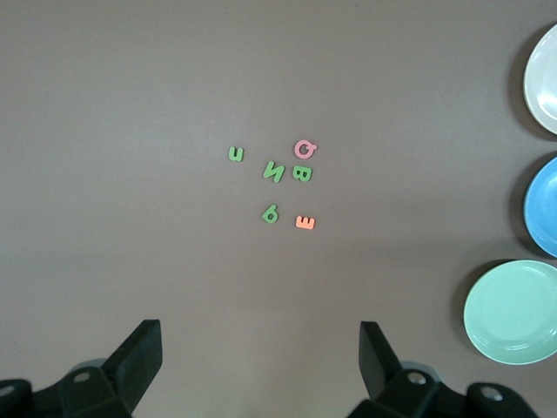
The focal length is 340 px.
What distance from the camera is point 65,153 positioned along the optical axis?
629mm

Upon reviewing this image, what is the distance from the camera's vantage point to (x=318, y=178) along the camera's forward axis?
61.1 cm

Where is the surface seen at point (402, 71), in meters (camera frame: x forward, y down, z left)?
(0.578, -0.243, -0.209)

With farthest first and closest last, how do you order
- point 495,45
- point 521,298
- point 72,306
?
point 72,306, point 521,298, point 495,45

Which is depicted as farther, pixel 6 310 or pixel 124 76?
pixel 6 310

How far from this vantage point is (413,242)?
61.8cm

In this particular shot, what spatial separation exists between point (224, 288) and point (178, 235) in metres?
0.13

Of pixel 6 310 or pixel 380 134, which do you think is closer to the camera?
pixel 380 134

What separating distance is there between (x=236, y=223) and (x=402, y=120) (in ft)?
1.15

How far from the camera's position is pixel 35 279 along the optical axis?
0.67m

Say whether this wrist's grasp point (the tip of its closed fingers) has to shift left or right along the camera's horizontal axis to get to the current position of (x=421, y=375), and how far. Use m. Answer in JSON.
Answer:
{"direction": "right", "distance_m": 0.054}

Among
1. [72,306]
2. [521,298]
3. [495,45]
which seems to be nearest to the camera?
[495,45]

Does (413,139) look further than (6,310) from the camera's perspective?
No

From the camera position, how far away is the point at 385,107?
58.8 cm

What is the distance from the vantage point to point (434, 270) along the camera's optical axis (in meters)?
0.62

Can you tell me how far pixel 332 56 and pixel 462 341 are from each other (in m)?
0.58

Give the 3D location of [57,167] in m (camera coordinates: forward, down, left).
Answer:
(0.634, -0.085, 0.423)

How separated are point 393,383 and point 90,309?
0.72 m

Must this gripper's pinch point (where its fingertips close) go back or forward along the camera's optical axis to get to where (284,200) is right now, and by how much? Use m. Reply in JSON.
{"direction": "forward", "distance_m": 0.457}

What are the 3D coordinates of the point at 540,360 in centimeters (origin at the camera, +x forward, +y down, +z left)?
(61.0, 26.8, -47.2)

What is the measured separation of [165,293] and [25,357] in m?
0.34

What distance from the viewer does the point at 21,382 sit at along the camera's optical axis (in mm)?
102

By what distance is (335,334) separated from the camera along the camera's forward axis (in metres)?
0.65

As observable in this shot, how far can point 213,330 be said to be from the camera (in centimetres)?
66.5

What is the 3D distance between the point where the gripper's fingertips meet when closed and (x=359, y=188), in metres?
0.48

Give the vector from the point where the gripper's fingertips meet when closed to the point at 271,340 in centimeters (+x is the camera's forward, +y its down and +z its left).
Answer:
(49.7, 18.9, 1.0)

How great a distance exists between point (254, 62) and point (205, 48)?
0.09 meters
